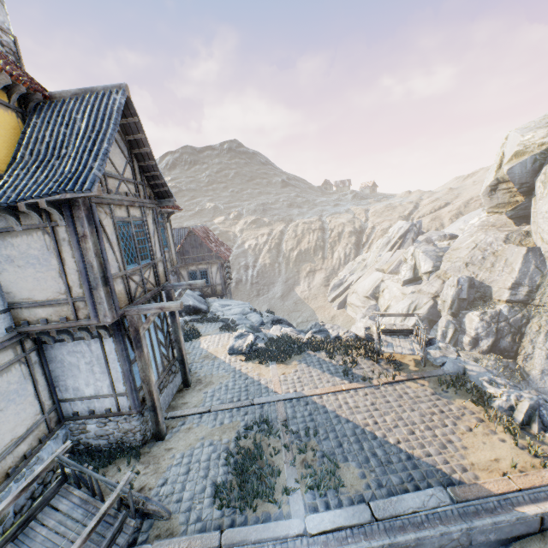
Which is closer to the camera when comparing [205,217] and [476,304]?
[476,304]

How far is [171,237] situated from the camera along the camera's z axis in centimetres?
1447

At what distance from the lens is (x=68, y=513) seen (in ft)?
17.9

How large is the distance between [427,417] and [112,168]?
37.2ft

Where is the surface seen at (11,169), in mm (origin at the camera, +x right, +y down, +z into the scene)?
(-6076, -2428, 6344)

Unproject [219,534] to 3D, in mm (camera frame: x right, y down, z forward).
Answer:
(-1060, 5081, 5340)

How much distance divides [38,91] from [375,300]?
35.4 m

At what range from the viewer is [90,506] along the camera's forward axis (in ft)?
18.2

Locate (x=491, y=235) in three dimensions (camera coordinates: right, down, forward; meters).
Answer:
(22.00, -3.95, 27.77)

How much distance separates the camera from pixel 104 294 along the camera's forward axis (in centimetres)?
662

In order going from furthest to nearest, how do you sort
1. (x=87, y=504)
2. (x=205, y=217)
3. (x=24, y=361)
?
(x=205, y=217), (x=24, y=361), (x=87, y=504)

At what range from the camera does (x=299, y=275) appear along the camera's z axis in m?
49.9

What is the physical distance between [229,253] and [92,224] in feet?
67.4

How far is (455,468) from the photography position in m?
6.27

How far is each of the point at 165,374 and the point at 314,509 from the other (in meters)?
6.32

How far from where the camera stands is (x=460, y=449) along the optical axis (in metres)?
6.74

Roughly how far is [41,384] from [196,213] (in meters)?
76.3

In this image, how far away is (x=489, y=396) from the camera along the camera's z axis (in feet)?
27.4

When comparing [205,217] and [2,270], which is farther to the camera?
[205,217]

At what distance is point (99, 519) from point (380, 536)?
5.02m

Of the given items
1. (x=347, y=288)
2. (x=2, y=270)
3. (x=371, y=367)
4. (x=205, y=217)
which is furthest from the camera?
(x=205, y=217)

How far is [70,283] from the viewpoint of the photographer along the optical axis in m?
6.52
